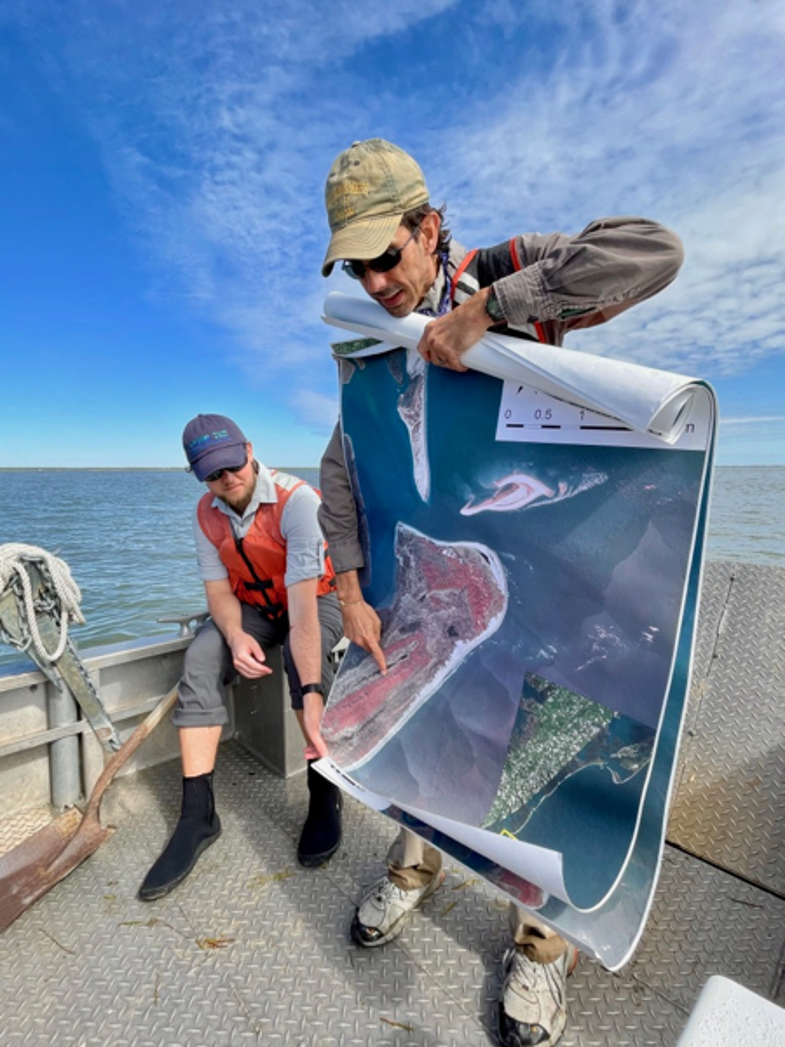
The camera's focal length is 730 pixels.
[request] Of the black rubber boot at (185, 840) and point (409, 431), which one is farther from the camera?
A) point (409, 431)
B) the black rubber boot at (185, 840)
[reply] B
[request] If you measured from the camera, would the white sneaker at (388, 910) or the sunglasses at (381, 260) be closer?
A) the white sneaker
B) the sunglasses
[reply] B
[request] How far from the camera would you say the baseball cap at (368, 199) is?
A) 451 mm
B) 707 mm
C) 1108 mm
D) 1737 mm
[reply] C
